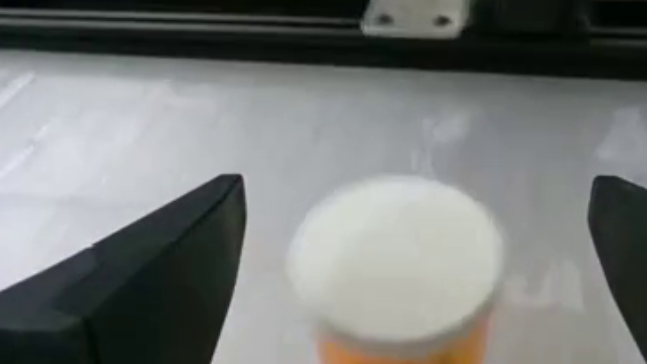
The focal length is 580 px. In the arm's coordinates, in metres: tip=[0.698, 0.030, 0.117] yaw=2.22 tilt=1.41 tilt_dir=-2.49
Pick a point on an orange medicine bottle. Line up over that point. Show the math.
Orange medicine bottle: at (395, 295)
Spot straight below the gripper: (420, 258)
Offset right in the picture ≈ -0.006 m
Offset up in the picture ≈ -0.008 m
Picture right, in the arm's axes = (cos(yaw), sin(yaw)) = (cos(2.22), sin(2.22)) = (-0.605, 0.797)
Picture up, in the arm's axes = (-sin(yaw), cos(yaw)) = (-0.797, -0.605)
Move = offset right × picture right + offset up × picture up = -0.006 × (-0.605, 0.797) + (-0.008) × (-0.797, -0.605) = (0.010, 0.000) m
Target = tip + move = (0.698, 0.030) + (0.010, 0.000) = (0.708, 0.030) m
Length of the move = √(0.010² + 0.000²) = 0.010 m
Lined up before moving (within 0.02 m)? 0.010 < 0.02, so yes
